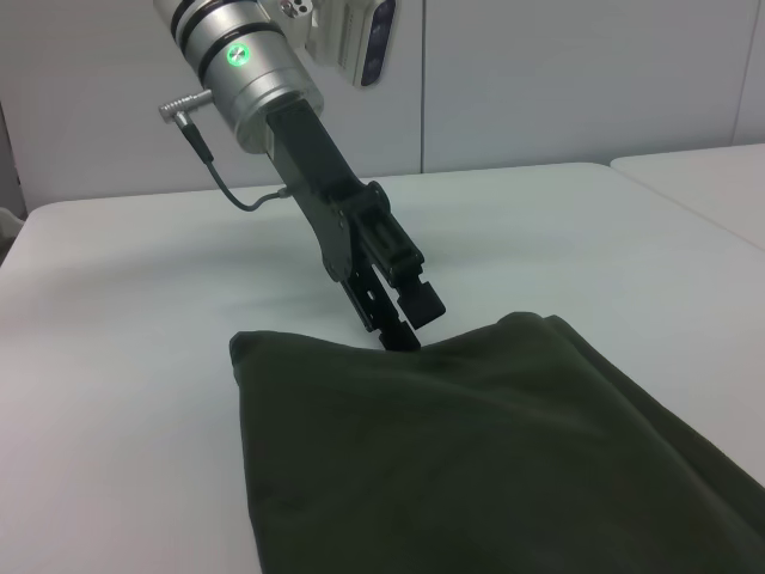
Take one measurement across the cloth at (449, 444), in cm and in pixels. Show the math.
Real size ~ 22.7 cm
Endpoints: (244, 444), (710, 444)
Size in the image = 710 - 244 = 466 px
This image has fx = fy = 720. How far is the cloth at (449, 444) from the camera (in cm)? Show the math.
Distance from the camera = focal length * real size / size in the image = 720 * 22.7 / 466 = 35.1 cm
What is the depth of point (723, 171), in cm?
77.4
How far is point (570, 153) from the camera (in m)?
0.83
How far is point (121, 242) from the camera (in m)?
0.62
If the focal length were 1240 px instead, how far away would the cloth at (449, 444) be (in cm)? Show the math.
Distance from the camera = focal length * real size / size in the image = 1240 * 22.7 / 466 = 60.4 cm
